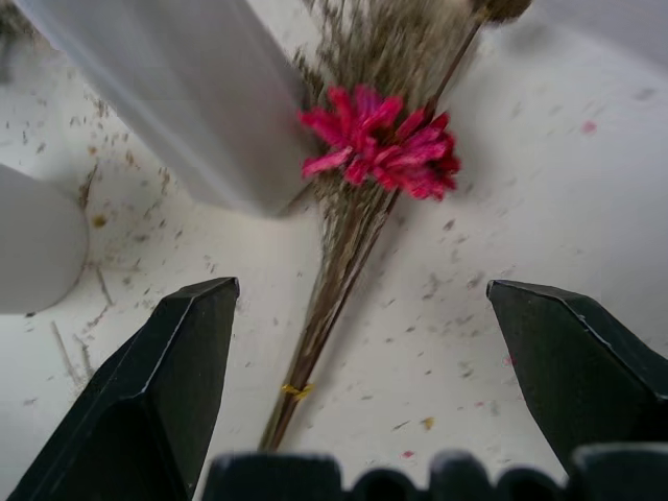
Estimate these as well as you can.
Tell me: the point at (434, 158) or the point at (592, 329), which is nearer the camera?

the point at (592, 329)

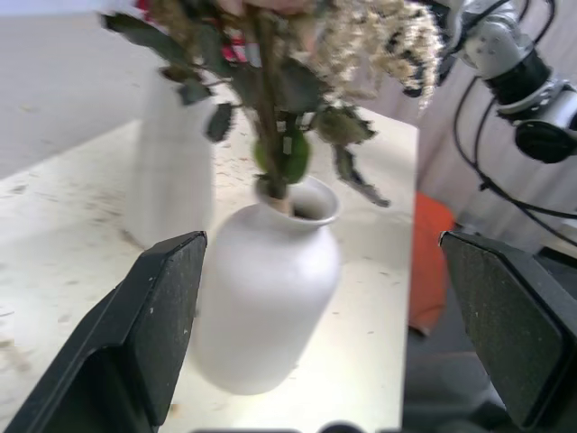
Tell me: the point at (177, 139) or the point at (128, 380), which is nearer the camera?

the point at (128, 380)

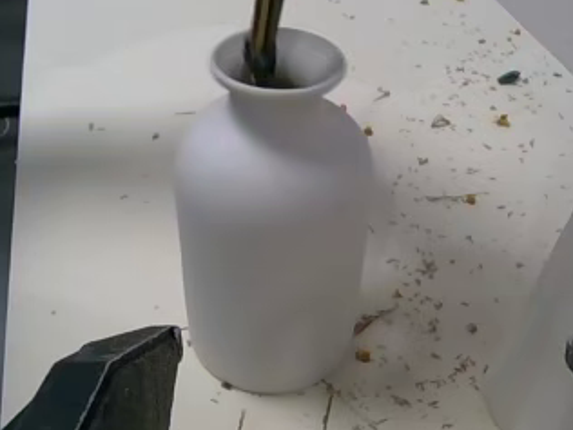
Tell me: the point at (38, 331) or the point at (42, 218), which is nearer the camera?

the point at (38, 331)

